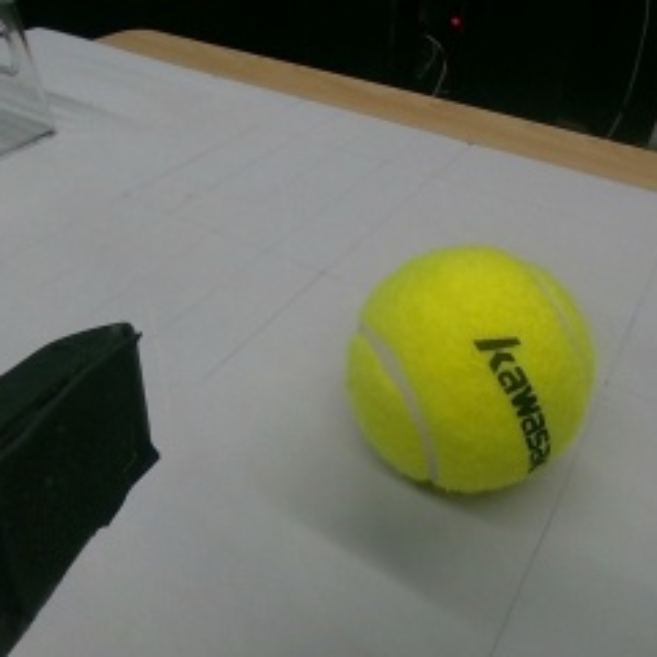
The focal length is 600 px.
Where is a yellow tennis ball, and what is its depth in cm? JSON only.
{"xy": [472, 370], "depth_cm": 13.6}
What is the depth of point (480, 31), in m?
1.648
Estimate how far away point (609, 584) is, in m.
0.157
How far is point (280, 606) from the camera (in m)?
0.149
